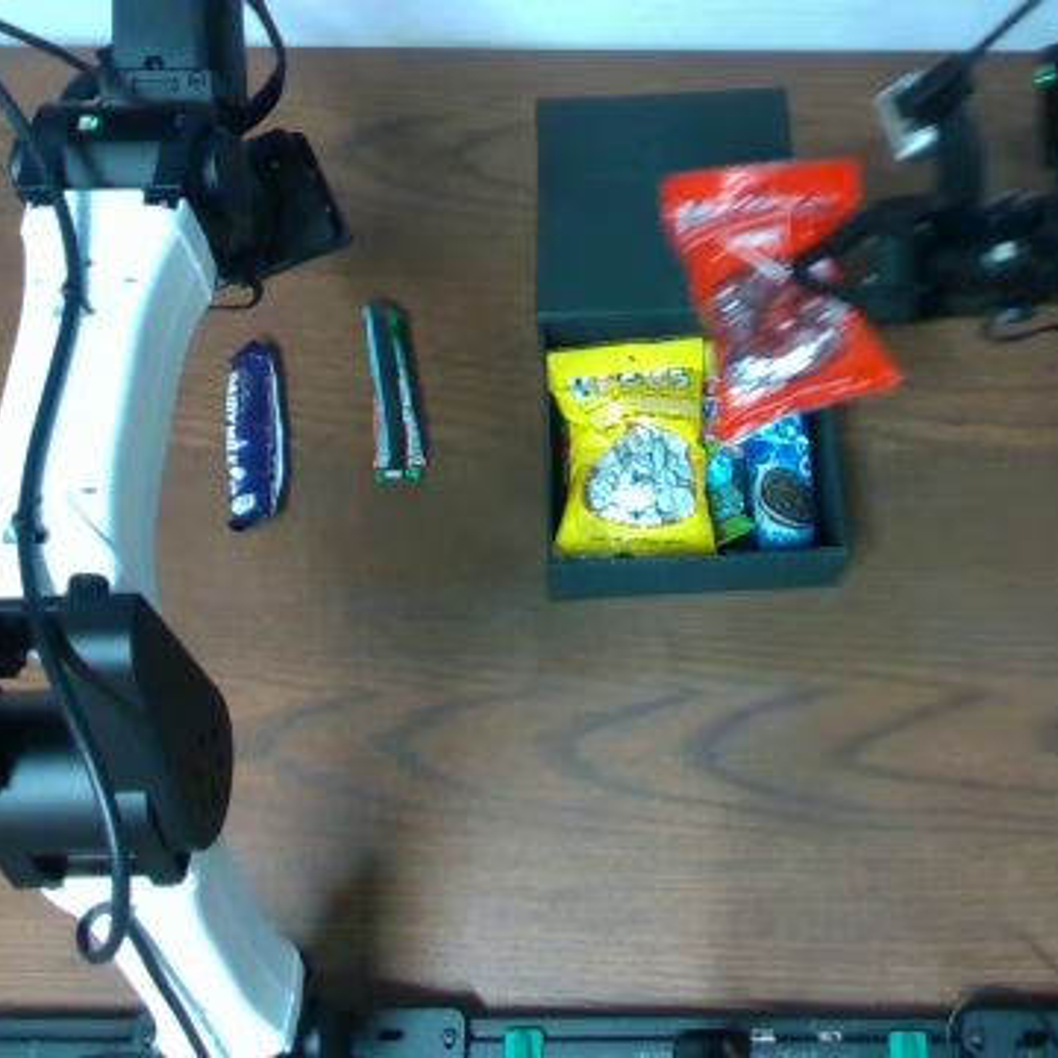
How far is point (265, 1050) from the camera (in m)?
0.650
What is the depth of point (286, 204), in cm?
73.0
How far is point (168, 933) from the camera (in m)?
0.557
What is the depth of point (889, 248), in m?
0.737
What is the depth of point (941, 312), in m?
0.714
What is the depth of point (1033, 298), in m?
0.692
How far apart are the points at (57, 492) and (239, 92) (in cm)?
25.6
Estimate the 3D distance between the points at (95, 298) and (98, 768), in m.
0.176
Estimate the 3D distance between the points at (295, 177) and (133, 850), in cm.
38.9
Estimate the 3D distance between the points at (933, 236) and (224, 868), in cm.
46.4
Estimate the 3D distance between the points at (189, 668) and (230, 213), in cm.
20.5
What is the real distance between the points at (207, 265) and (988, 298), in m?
0.388
